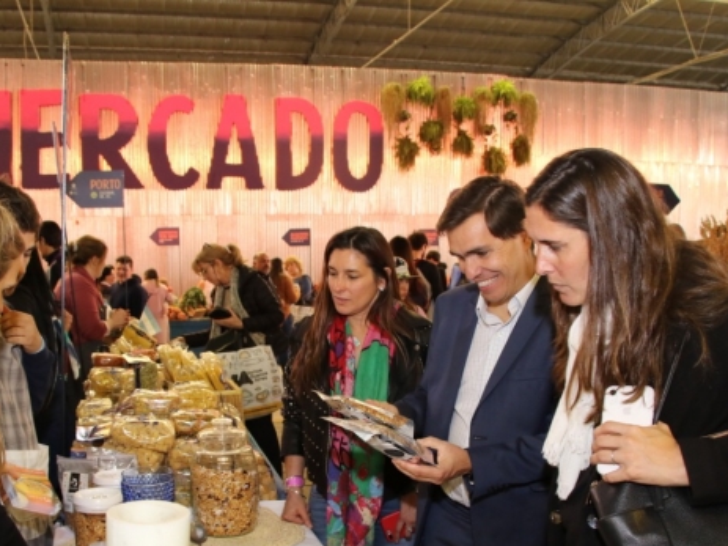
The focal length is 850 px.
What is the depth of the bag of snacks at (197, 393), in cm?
292.8
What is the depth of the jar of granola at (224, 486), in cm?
210.4
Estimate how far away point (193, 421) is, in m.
2.464
